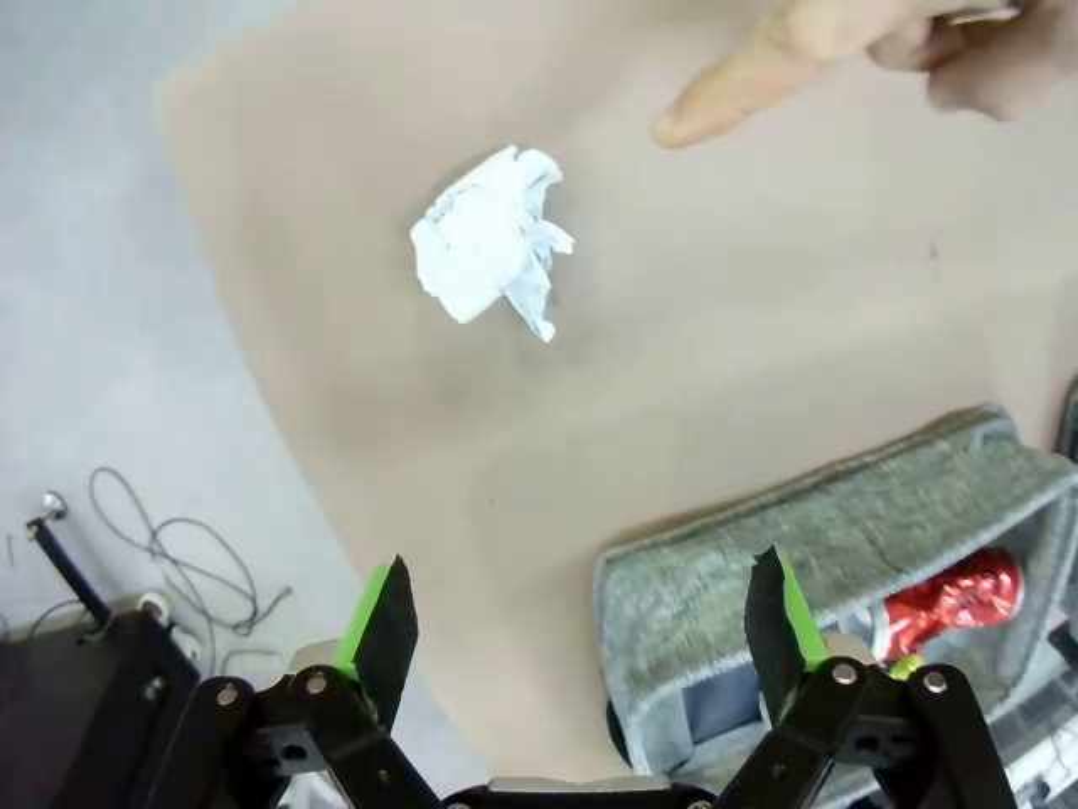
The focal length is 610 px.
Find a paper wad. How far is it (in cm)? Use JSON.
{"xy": [490, 253], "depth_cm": 19.1}
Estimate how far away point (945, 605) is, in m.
0.294
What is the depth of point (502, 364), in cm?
25.2
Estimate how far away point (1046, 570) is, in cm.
28.0
